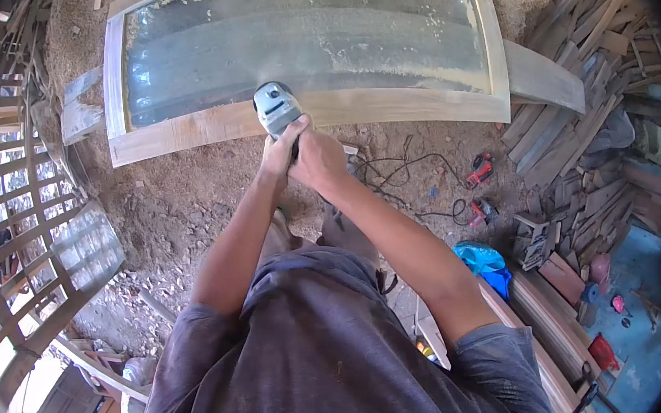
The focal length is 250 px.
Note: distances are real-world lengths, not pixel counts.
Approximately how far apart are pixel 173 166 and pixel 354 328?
122.7 cm

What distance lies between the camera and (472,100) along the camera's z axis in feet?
1.771

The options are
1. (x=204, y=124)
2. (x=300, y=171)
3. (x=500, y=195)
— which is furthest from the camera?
(x=500, y=195)

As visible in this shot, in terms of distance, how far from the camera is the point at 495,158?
1.524 meters

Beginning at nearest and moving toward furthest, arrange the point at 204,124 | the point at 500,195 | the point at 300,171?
the point at 300,171 → the point at 204,124 → the point at 500,195

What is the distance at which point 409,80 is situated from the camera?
20.24 inches

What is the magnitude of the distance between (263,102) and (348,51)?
239mm

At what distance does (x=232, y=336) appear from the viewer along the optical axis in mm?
273

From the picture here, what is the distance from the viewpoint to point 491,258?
138.8 centimetres

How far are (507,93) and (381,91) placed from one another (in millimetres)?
407

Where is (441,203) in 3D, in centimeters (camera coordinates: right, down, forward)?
(72.6, -1.8, 151.9)

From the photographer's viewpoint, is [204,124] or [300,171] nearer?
[300,171]

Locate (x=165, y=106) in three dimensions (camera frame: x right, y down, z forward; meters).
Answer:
(-0.385, -0.234, 0.457)

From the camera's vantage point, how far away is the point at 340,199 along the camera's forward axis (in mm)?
381

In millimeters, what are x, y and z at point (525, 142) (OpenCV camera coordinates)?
(1501, -487, 1438)

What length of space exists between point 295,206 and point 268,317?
1.095 metres

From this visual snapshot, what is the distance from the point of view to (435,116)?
535mm

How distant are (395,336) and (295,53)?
55.7 cm

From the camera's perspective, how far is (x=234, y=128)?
0.491m

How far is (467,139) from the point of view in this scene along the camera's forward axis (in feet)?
4.675

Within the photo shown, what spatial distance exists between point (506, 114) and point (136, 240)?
1.930 m
